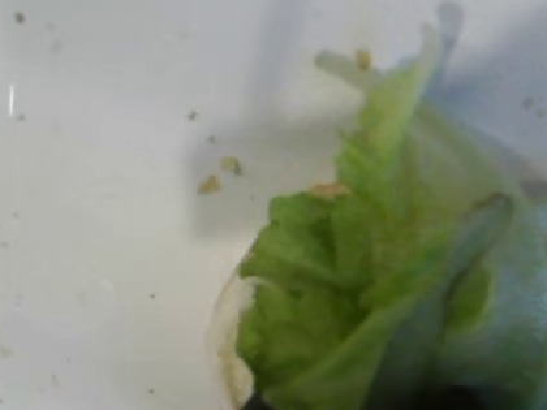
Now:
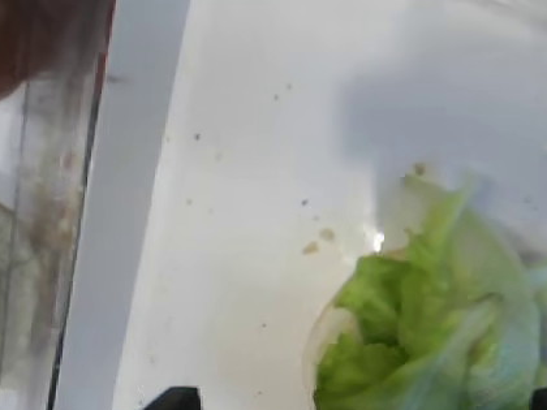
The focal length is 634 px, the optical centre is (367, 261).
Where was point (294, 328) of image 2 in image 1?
[195, 304]
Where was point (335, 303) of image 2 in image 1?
[243, 271]
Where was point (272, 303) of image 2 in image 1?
[160, 270]
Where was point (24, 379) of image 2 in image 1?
out of view
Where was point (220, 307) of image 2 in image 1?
[87, 277]
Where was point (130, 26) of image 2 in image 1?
out of view
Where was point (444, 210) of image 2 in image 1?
[402, 117]
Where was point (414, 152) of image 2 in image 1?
[353, 28]
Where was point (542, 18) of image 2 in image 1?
out of view
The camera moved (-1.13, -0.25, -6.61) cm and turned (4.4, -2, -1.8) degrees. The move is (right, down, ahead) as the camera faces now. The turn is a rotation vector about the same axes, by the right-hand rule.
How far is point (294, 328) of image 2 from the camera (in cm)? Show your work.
Match in image 1: (195, 304)
Lens distortion: small
With the camera's turn undone = (195, 304) rotated by (-4.4, 2, 1.8) degrees = (215, 348)
Shift in x = 215 − 294 = -79 px
Pixels from centre = 215 − 367 = -152 px
Depth = (focal length × move right − pixels from centre × move ahead) / shift = (634 × (-1.13) − (-152) × (-6.61)) / (-79) = (-716.42 − 1004.72) / (-79) = -1721.14 / (-79) = 21.8 cm
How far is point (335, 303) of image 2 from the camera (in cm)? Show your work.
Match in image 1: (243, 271)
Lens distortion: small
With the camera's turn undone = (243, 271) rotated by (-4.4, 2, 1.8) degrees = (264, 316)
Shift in x = 264 − 335 = -71 px
Pixels from centre = 264 − 367 = -103 px
Depth = (focal length × move right − pixels from centre × move ahead) / shift = (634 × (-1.13) − (-103) × (-6.61)) / (-71) = (-716.42 − 680.83) / (-71) = -1397.25 / (-71) = 19.7 cm
